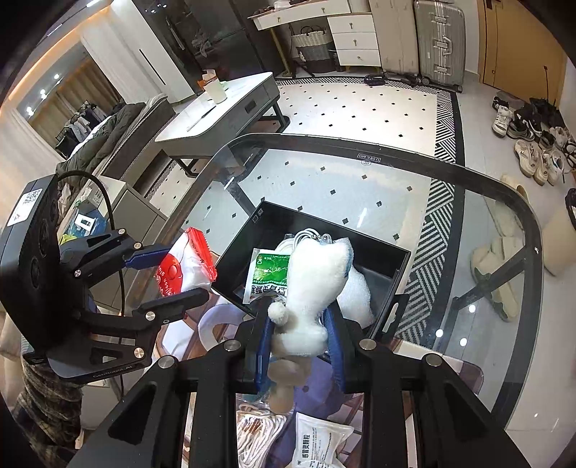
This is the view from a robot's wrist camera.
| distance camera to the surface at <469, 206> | 26 inches. |
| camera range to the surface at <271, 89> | 38 inches. |
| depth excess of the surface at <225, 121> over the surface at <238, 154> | 13 inches. |
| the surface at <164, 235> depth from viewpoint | 16 inches. |
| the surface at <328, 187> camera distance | 34 inches. |
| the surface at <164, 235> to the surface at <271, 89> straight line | 40 inches. |
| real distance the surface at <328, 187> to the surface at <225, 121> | 22 inches. |
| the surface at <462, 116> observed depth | 34 inches. |
